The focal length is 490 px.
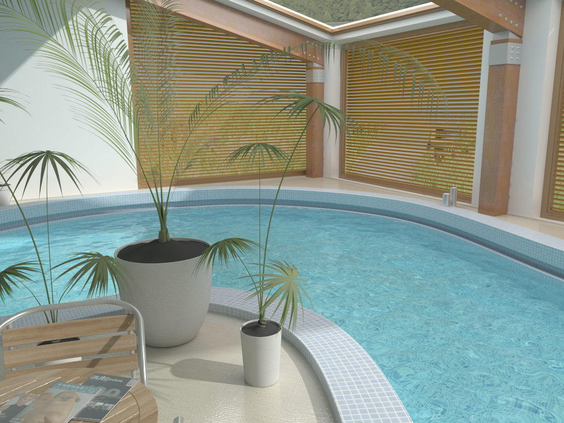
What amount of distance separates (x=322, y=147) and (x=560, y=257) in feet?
22.5

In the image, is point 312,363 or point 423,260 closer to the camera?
point 312,363

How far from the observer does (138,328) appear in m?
2.11

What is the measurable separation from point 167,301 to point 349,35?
8.59 meters

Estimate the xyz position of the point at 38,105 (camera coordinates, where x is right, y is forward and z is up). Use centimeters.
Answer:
(-438, 877, 190)

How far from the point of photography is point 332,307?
4644mm

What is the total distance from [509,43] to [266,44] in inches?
203

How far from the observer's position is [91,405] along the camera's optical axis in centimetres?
146

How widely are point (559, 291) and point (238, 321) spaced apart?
343 centimetres

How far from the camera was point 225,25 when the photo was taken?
9873 millimetres

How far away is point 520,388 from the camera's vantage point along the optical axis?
3286 mm

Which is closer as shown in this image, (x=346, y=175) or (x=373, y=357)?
(x=373, y=357)

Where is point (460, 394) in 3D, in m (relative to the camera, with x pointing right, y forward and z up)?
(1.18, 3.22, -1.20)

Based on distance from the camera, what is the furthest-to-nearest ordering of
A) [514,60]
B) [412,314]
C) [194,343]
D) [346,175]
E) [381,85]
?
[346,175] → [381,85] → [514,60] → [412,314] → [194,343]

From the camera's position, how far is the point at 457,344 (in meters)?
3.90

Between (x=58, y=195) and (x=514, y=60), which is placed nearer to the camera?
(x=514, y=60)

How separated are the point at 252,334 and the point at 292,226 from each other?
508 cm

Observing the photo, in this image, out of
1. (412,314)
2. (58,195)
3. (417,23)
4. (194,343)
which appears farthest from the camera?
(58,195)

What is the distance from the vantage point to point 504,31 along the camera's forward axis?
22.5 ft

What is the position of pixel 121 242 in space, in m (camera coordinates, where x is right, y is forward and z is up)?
(-2.30, 7.03, -0.44)

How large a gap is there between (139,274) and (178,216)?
566 cm

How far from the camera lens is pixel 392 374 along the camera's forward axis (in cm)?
346

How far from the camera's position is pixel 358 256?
6229 millimetres
